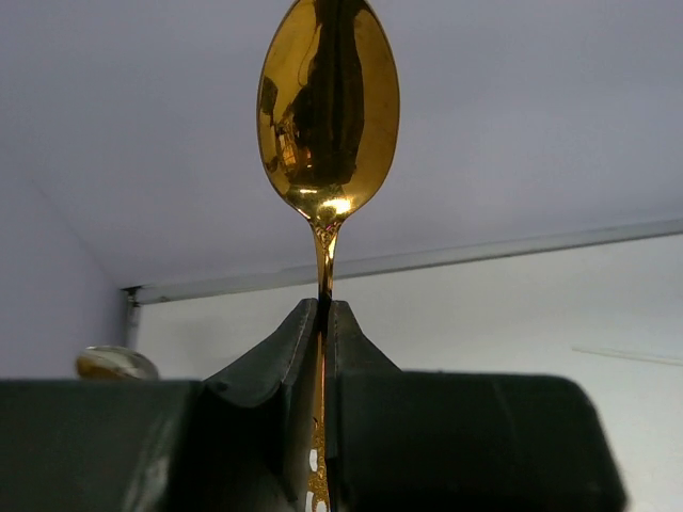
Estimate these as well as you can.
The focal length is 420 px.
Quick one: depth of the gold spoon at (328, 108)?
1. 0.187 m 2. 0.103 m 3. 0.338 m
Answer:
2. 0.103 m
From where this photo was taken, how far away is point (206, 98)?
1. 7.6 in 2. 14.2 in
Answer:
2. 14.2 in
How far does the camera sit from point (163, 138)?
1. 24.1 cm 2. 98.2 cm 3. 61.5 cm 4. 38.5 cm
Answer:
4. 38.5 cm
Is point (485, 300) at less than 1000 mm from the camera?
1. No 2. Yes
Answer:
2. Yes
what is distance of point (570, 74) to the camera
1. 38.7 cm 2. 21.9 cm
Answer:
1. 38.7 cm
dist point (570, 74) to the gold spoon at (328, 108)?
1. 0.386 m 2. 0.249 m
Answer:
1. 0.386 m
